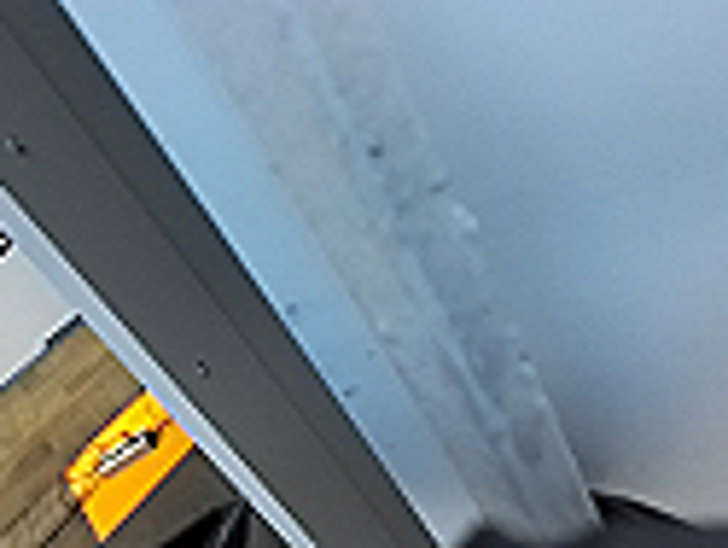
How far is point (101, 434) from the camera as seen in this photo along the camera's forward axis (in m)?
1.991

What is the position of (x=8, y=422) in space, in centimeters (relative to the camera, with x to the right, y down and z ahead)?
(-185.6, 77.8, 250.5)

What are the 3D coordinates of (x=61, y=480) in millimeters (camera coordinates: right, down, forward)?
(-1191, 815, 1900)

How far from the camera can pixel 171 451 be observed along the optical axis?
1755 millimetres

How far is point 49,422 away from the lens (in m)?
2.309

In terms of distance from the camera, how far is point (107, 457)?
183.8 centimetres

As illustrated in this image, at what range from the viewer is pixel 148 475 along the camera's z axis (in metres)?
1.710

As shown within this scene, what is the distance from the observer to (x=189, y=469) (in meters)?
1.652

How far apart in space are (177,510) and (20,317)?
0.968 meters

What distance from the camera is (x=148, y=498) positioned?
64.16 inches

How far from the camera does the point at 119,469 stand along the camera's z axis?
1.801m

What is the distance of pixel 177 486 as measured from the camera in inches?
63.38

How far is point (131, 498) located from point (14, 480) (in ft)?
2.719

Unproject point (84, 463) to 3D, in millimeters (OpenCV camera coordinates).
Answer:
(-1094, 742, 1901)
